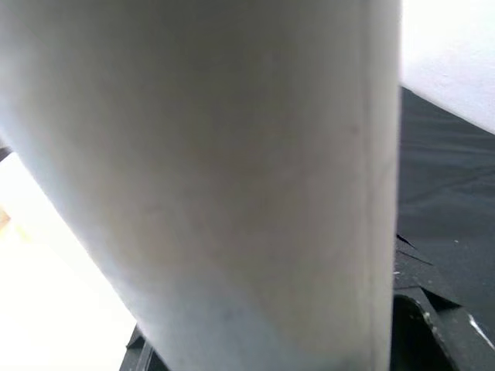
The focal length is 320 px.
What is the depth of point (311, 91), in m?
0.043
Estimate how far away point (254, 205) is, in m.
0.047
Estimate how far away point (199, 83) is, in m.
0.041
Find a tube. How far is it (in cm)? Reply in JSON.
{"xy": [216, 178], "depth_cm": 4.6}
